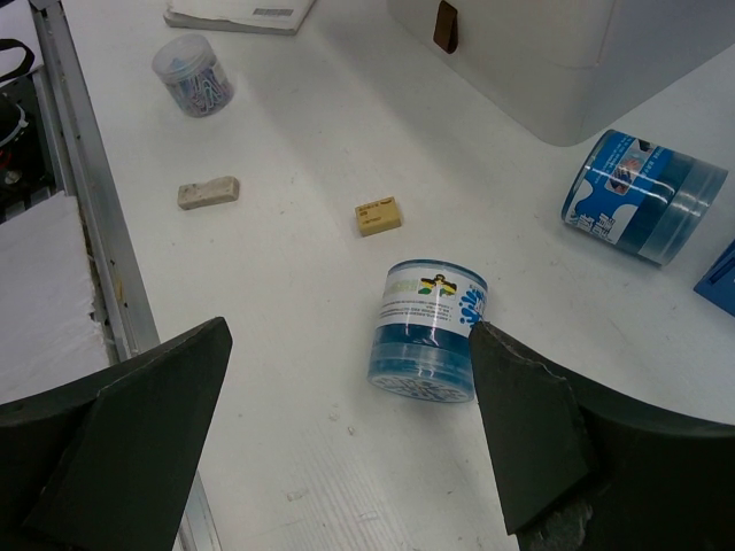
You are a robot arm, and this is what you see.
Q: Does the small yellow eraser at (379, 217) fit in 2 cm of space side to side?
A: No.
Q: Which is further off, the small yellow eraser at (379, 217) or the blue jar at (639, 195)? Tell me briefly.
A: It's the small yellow eraser.
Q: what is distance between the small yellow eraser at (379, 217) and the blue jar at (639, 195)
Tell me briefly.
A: I get 17 cm.
